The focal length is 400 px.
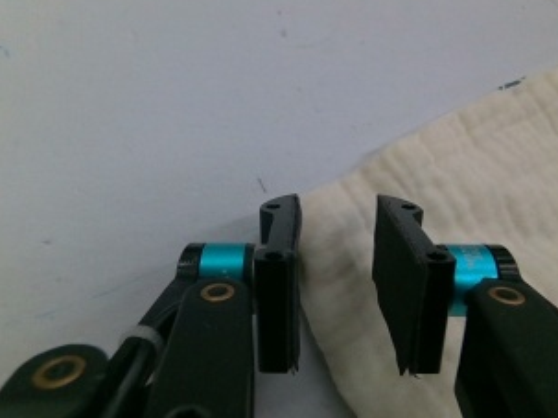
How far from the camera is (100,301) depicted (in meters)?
0.10

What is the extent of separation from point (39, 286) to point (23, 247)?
1.2cm

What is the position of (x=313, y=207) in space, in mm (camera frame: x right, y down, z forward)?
(10, 0, 108)

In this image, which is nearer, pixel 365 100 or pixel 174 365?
pixel 174 365

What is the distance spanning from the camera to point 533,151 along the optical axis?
14.8 centimetres

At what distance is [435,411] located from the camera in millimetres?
96

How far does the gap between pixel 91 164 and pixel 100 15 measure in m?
0.07

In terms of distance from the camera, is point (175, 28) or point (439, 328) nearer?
point (439, 328)

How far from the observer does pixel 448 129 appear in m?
0.15

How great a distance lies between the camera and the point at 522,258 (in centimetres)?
11.9

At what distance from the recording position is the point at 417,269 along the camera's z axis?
71 mm

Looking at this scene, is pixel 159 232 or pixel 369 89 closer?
pixel 159 232

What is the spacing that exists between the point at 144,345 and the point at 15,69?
0.375 ft

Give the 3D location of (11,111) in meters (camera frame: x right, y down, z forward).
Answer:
(-0.080, -0.029, 0.123)

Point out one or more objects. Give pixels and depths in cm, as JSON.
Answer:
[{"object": "cloth", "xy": [555, 175], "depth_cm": 14.4}]

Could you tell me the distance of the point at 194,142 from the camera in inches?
5.02

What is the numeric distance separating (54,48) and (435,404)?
0.521ft

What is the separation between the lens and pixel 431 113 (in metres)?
0.15
